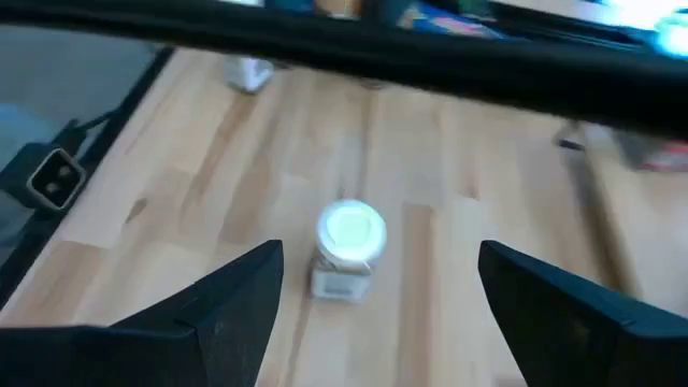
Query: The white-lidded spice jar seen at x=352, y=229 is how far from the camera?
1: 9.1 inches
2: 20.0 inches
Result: 1
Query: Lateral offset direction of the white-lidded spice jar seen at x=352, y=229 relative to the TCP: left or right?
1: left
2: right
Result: 1
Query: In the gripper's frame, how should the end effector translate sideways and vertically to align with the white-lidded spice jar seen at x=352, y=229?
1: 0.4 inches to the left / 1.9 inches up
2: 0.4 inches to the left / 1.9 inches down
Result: 2
